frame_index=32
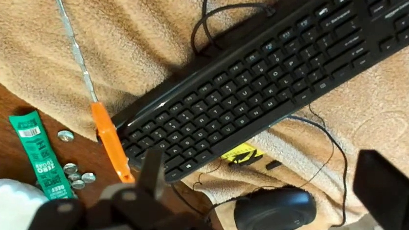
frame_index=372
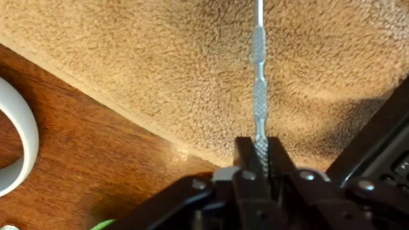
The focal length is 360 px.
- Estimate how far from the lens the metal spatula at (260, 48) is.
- 174mm
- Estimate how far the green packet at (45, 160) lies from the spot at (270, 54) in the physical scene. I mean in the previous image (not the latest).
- 305mm
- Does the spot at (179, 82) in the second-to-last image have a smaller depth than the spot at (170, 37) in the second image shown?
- no
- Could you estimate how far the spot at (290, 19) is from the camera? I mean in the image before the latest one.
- 338mm
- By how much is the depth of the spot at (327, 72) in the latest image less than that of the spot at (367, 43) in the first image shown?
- 159mm
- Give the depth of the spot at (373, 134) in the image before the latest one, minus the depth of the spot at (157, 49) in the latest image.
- 310mm
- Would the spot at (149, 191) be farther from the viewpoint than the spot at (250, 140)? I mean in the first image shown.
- no
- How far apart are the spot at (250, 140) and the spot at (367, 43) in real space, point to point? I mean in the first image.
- 173mm
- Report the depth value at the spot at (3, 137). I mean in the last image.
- 243mm
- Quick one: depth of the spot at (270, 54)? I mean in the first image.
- 357mm
